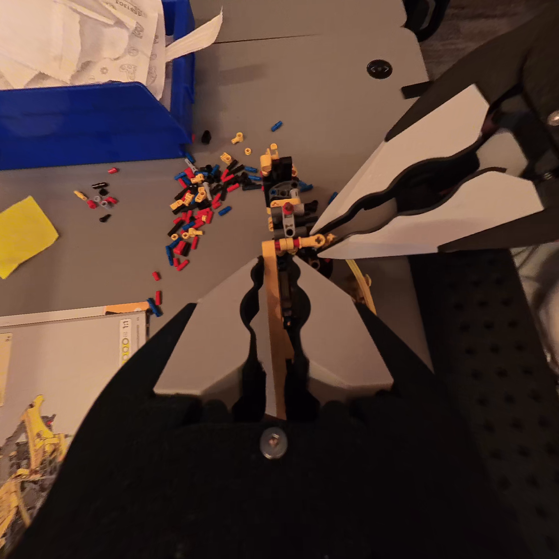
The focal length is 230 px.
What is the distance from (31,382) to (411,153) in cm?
38.6

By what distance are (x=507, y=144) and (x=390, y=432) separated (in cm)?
14.7

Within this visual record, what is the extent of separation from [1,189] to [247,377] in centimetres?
43.5

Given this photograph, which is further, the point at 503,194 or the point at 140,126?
the point at 140,126

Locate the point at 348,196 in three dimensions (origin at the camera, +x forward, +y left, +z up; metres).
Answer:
(0.134, -0.039, 0.047)

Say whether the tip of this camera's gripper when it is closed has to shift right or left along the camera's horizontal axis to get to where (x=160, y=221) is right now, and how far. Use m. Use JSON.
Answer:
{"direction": "left", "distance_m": 0.143}

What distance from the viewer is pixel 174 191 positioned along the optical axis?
0.957ft

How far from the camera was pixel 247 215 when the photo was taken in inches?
11.10

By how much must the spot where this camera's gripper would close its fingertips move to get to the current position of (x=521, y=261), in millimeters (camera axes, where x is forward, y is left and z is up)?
(126, -287, 7)

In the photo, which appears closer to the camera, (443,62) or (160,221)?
(160,221)

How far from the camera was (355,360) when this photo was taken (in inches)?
2.83

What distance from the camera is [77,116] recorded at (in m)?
0.230

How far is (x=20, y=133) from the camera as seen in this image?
0.806 feet

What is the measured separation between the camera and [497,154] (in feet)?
0.392

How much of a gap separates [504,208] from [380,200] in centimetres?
5.4

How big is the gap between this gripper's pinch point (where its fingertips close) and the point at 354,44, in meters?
0.390

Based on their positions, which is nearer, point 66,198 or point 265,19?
point 66,198

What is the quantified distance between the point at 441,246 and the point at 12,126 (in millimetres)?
394

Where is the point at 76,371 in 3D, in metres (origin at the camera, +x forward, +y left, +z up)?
(0.244, 0.212, -0.096)

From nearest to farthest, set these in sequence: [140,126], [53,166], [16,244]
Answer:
[140,126], [16,244], [53,166]

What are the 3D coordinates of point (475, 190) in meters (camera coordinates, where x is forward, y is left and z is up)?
(0.109, -0.091, 0.041)

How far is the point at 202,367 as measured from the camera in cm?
6.9

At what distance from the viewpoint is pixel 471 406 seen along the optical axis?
0.696 ft

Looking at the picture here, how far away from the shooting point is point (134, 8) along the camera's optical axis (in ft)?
0.849

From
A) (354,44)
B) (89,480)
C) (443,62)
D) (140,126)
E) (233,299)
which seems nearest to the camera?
(89,480)

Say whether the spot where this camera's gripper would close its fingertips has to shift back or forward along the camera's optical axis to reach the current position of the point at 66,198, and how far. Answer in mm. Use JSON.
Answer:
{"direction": "forward", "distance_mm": 140}

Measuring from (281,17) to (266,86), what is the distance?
0.134 m
